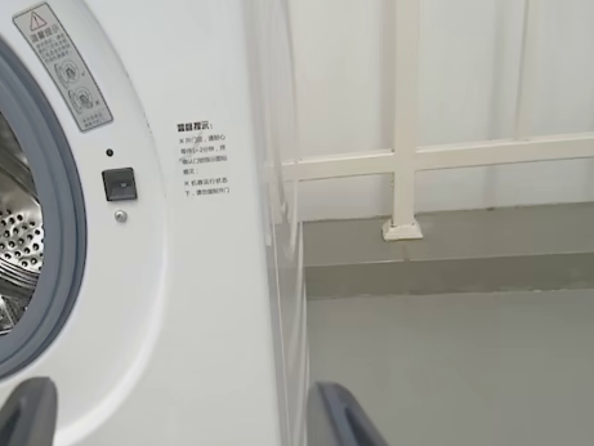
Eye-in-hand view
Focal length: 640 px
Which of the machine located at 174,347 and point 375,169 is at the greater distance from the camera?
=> point 375,169
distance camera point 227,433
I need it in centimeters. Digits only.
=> 45.5
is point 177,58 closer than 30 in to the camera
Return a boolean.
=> true
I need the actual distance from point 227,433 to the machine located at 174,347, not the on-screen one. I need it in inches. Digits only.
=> 3.2
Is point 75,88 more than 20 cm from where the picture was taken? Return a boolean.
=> true
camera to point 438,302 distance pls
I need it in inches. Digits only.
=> 48.4
